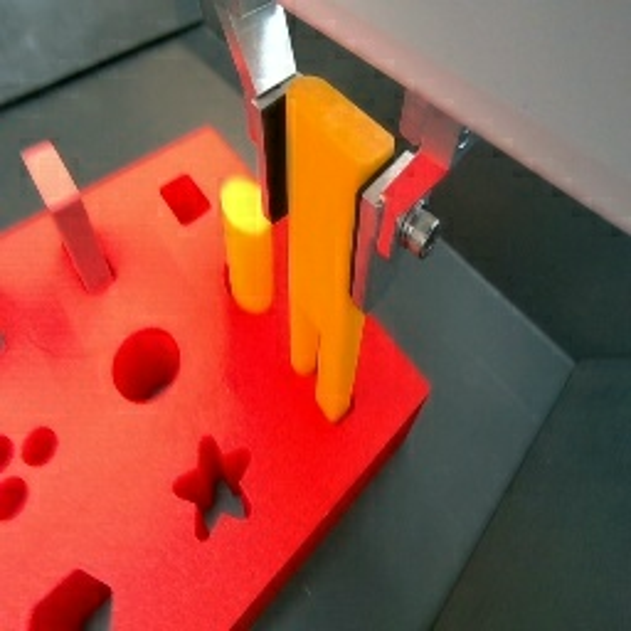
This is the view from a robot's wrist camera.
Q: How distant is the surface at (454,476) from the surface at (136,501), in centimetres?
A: 18.5 centimetres
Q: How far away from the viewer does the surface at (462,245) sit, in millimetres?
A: 324 millimetres
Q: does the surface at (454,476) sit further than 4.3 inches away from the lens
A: yes
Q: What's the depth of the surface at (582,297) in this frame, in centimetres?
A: 26.8 centimetres
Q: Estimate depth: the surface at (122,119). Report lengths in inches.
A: 15.1 inches
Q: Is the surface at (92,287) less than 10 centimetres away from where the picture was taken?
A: no
